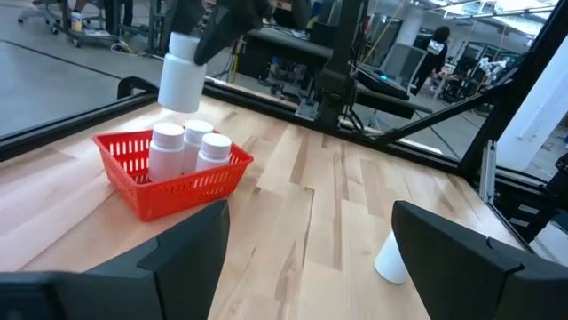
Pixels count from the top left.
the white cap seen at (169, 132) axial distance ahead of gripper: 23.2 centimetres
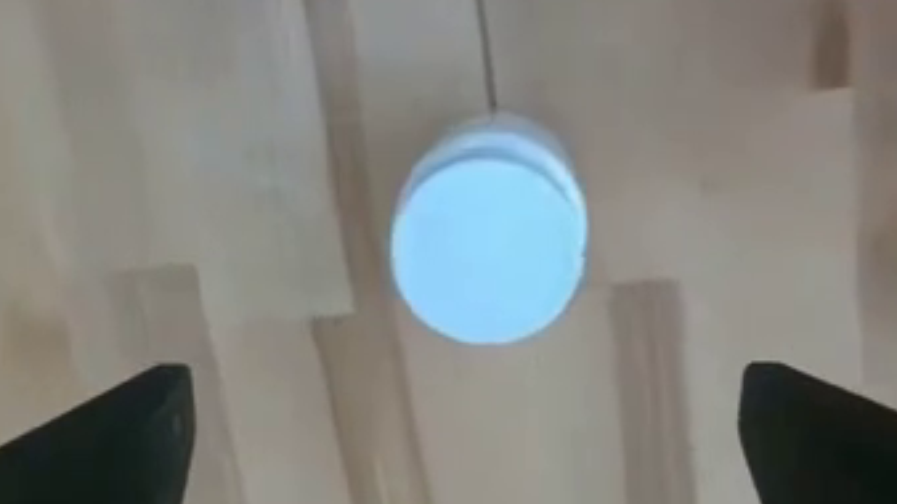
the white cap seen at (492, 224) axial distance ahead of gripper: 5.4 centimetres
